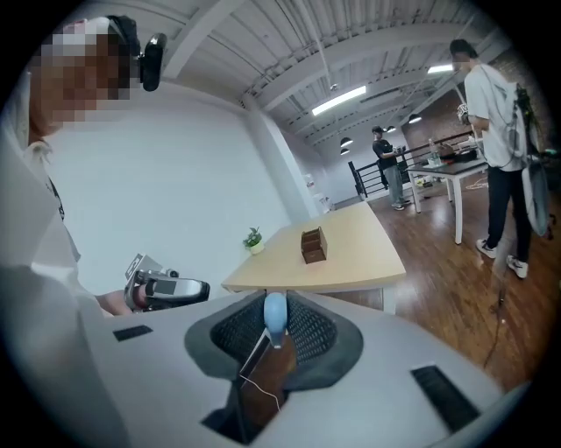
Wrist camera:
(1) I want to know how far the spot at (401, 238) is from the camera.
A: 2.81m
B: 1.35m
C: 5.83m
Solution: B
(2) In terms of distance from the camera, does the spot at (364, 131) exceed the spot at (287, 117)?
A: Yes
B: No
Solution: A
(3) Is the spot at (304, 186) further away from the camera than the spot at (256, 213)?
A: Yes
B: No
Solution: A
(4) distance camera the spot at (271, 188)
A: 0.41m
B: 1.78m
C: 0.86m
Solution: B
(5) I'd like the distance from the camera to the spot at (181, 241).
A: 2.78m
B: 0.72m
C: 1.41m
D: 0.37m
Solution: B
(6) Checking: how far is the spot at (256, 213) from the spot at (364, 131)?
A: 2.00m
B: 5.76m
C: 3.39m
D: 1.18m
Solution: B
